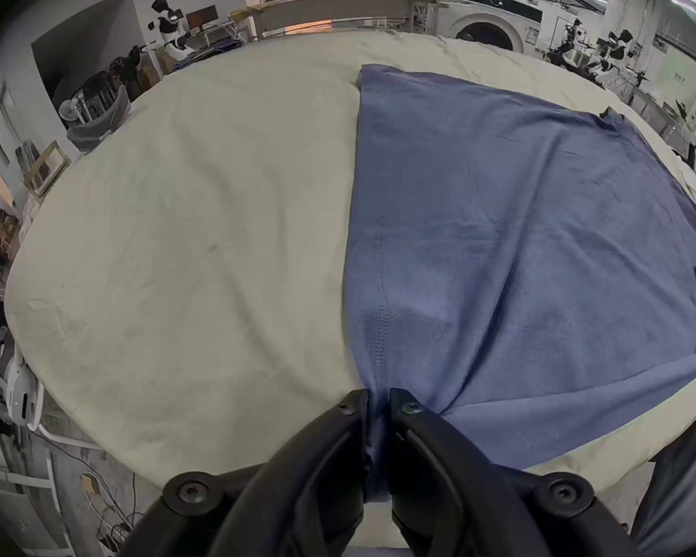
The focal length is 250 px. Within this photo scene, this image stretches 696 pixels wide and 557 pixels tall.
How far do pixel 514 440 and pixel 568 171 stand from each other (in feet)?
0.887

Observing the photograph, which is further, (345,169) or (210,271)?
(345,169)

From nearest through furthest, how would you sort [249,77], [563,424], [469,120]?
[563,424], [469,120], [249,77]

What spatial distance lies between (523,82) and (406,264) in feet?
1.588

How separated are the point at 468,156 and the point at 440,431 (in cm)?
21.1

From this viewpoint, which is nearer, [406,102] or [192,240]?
[192,240]

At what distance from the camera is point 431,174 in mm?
187

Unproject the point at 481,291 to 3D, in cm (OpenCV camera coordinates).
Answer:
(9.4, 0.9, 16.0)

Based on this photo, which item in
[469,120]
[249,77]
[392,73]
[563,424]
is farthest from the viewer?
[249,77]

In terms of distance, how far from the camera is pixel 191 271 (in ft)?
0.494

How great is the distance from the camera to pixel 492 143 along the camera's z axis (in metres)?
0.196

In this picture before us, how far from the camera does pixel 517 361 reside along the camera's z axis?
14.5 cm

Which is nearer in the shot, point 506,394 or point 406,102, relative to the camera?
point 506,394

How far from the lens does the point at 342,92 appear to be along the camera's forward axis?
251 mm

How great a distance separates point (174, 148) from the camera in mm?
227

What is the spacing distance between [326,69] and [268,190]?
28.9cm

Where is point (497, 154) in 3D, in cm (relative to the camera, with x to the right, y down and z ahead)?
(13.7, -11.8, 18.9)

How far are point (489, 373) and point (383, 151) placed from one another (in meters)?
0.191

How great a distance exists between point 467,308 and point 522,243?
0.079 metres

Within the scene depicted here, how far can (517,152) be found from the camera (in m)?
0.191

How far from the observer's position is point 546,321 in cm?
14.9

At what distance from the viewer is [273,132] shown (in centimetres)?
21.3

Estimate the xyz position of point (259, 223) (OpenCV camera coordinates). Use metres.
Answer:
(-0.061, -0.037, 0.163)
